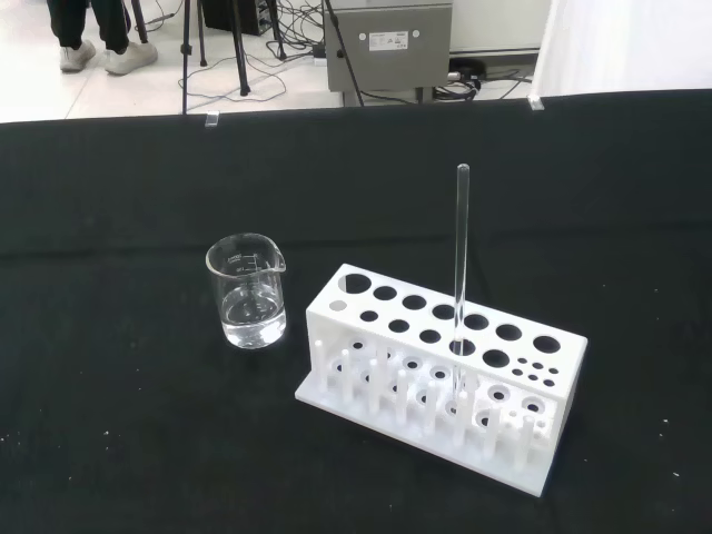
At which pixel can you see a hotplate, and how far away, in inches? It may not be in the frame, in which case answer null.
null
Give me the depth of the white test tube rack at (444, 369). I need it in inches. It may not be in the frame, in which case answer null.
About 23.1 inches.
